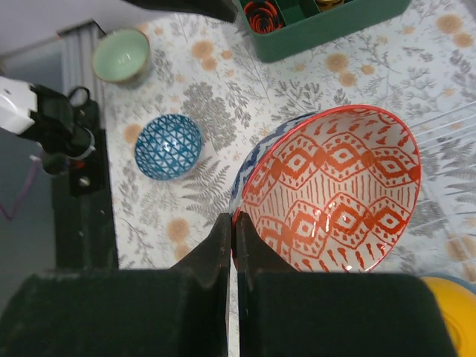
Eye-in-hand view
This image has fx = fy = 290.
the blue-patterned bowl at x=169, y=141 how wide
~4.6 inches

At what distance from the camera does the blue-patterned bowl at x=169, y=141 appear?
~20.8 inches

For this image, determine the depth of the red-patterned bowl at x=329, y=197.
~7.5 inches

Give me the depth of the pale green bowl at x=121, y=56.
~22.9 inches

